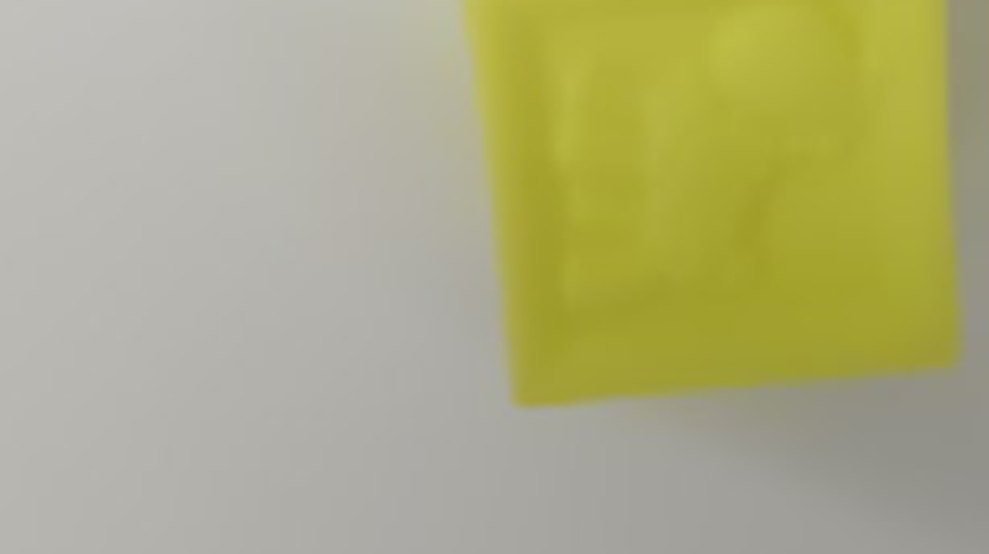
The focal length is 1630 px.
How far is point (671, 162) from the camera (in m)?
0.190
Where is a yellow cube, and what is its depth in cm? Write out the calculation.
Location: (710, 49)
Opposite edges: (488, 155), (947, 107)
Size in pixels = √((947 - 488)² + (155 - 107)²) = 462 px
Actual size ≈ 5.3 cm
Depth = focal length · actual size / size in pixels = 1630 · 5.3 / 462 = 18.7 cm
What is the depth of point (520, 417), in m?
0.252
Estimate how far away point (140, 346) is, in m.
0.249
